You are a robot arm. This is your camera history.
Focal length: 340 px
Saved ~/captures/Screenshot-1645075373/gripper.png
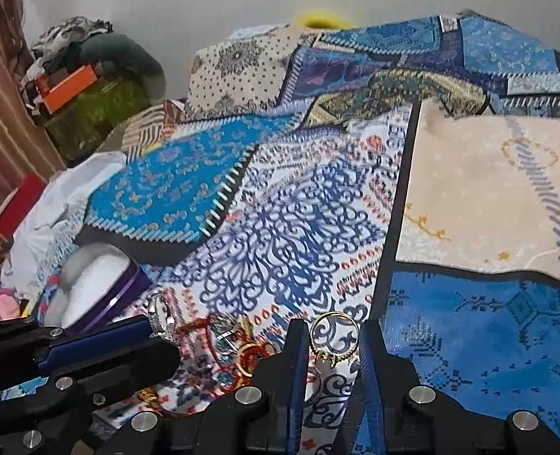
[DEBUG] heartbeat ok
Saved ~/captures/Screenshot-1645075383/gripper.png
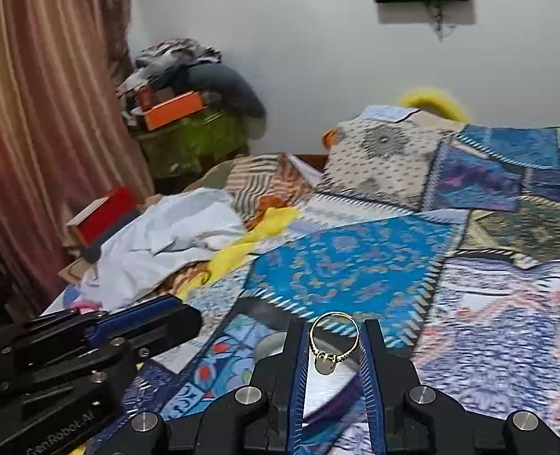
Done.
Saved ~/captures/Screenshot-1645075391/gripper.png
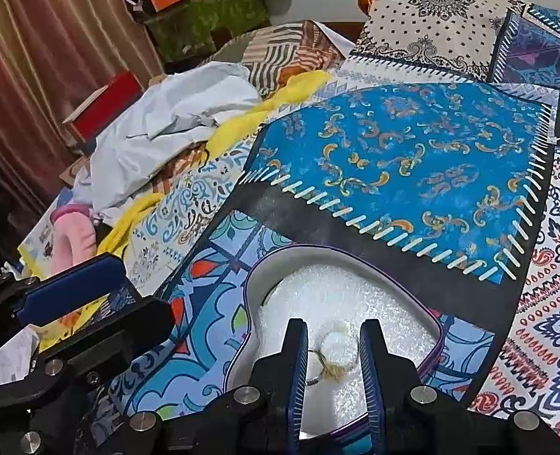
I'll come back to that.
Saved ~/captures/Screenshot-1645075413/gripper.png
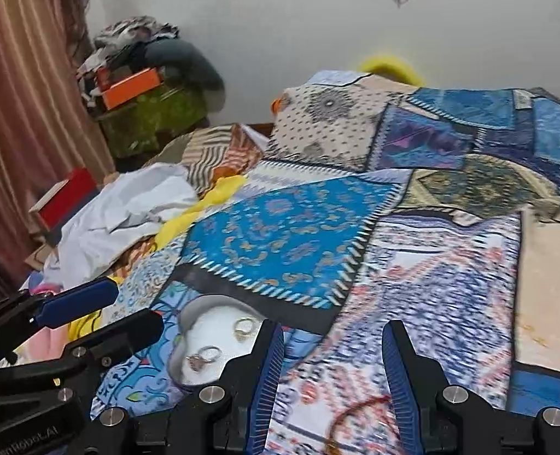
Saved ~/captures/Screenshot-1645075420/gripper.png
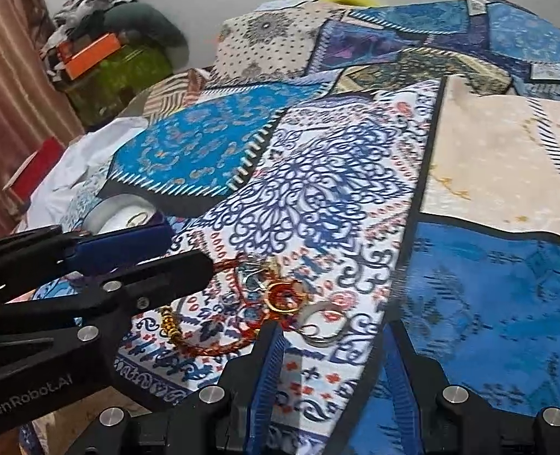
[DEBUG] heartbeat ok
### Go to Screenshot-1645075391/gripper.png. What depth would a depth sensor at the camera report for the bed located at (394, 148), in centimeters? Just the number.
24.1

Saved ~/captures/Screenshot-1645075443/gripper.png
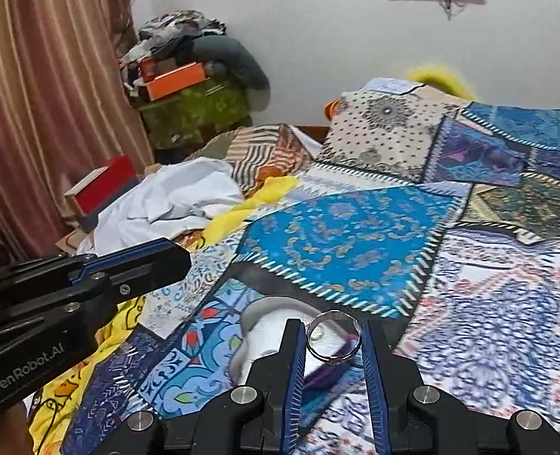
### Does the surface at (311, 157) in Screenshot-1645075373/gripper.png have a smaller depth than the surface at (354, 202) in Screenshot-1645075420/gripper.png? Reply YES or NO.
NO.

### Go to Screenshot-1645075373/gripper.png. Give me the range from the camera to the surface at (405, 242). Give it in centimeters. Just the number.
17.2

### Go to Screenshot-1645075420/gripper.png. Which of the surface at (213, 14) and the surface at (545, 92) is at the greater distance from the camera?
surface at (213, 14)

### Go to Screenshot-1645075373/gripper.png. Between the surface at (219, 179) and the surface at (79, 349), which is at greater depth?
surface at (219, 179)

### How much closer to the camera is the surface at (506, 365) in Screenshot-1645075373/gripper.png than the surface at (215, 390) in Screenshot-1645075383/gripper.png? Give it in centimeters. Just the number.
20.0

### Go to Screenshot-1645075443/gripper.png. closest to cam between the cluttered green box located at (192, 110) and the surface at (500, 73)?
surface at (500, 73)

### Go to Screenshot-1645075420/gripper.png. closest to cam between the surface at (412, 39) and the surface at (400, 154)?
surface at (400, 154)

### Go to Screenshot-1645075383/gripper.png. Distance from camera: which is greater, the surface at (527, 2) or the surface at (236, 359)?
surface at (527, 2)

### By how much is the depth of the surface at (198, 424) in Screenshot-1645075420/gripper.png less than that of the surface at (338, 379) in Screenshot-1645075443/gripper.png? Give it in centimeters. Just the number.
18.3

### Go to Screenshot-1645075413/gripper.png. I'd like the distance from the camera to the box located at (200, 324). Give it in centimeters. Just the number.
30.4

